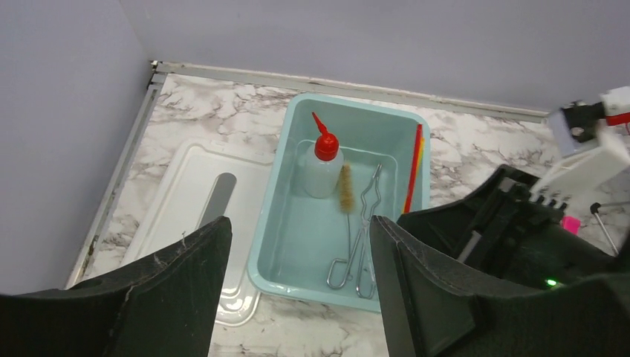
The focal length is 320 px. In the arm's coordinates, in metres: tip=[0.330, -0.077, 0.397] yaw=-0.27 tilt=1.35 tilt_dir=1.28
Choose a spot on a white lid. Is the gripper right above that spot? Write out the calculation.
White lid: pixel (189, 216)
Where the gripper would land: (289, 297)
Gap right in the picture: about -0.163 m
Gap up in the picture: about 0.142 m
Picture right, in the arm's axes = (cos(yaw), sin(yaw)) = (cos(-0.27), sin(-0.27)) = (0.964, -0.267)
Picture up, in the arm's axes = (-sin(yaw), cos(yaw)) = (0.267, 0.964)
Move = gap right * picture right + gap up * picture up = -0.163 * (0.964, -0.267) + 0.142 * (0.267, 0.964) = (-0.119, 0.180) m
Goal = tip + move = (0.330, -0.077) + (-0.119, 0.180) = (0.211, 0.103) m
Length of the move = sqrt((-0.119)^2 + 0.180^2) = 0.216 m
Lined up (within 0.02 m)? 0.216 >= 0.02, so no
